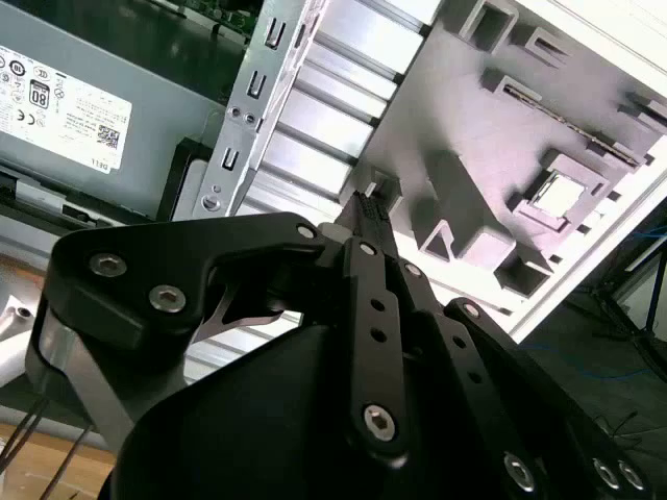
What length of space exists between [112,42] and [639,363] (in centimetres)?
206.2

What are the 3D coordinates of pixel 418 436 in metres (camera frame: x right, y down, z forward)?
(0.015, 0.034, 0.074)

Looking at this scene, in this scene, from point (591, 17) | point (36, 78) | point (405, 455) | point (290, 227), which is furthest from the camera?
point (36, 78)

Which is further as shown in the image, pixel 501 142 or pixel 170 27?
pixel 501 142

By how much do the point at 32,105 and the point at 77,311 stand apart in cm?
38.1

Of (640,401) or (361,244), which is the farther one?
(640,401)

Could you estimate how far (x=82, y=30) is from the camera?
0.319 m

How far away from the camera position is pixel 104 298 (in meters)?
0.069

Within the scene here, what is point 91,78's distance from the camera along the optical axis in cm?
33.9

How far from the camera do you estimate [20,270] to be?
440 mm

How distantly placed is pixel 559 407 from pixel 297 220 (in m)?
0.080

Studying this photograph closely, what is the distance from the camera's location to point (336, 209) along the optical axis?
1.318ft

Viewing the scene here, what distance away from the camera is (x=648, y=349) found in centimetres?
115.7

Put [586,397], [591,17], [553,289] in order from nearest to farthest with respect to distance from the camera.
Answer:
[591,17], [553,289], [586,397]

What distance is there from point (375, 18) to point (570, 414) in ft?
1.010

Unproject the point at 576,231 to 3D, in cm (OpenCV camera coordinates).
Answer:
(23.7, -1.6, 39.8)

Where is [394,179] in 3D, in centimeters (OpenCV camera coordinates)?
(5.7, -6.3, 38.0)

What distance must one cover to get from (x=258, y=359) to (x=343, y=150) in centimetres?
31.4

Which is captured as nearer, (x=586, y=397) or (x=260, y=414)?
(x=260, y=414)

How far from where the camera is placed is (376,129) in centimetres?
35.9

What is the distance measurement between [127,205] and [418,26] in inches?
12.31

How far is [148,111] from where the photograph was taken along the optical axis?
35.2 cm

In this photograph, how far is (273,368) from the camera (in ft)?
0.245
